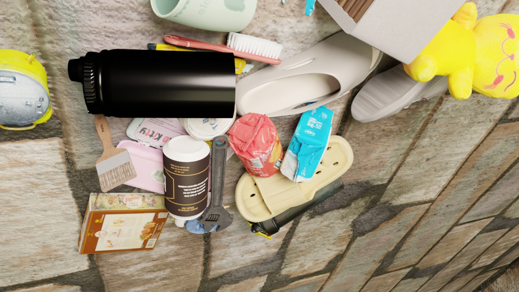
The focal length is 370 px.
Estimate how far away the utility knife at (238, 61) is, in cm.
53.0
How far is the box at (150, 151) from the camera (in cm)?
63.6
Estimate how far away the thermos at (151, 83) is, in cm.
47.6
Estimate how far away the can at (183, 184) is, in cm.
60.1
